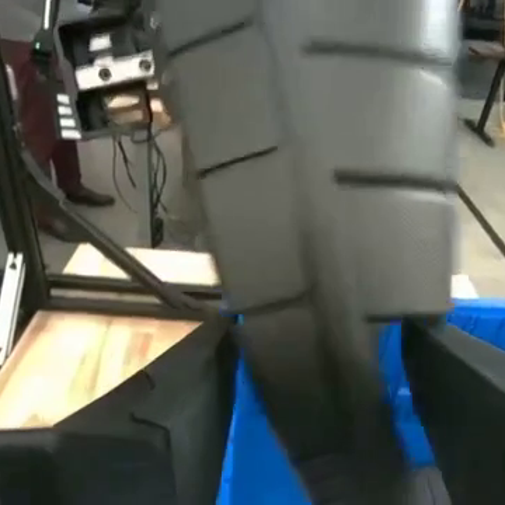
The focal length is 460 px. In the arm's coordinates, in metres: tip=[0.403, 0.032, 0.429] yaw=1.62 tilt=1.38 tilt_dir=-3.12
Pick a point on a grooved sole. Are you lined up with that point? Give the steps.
Grooved sole: pixel (317, 323)
Where the gripper would land, going straight down: (331, 327)
Gap right in the picture ≈ -0.007 m
Gap up in the picture ≈ -0.019 m
Picture right, in the arm's axes = (cos(yaw), sin(yaw)) = (cos(1.62), sin(1.62)) = (-0.049, 0.999)
Picture up, in the arm's axes = (-sin(yaw), cos(yaw)) = (-0.999, -0.049)
Move = gap right × picture right + gap up × picture up = -0.007 × (-0.049, 0.999) + (-0.019) × (-0.999, -0.049) = (0.019, -0.006) m
Target = tip + move = (0.403, 0.032) + (0.019, -0.006) = (0.422, 0.026) m
Length of the move = √(0.019² + (-0.006)²) = 0.01992 m
Lined up (within 0.02 m)? 0.01992 < 0.02, so yes
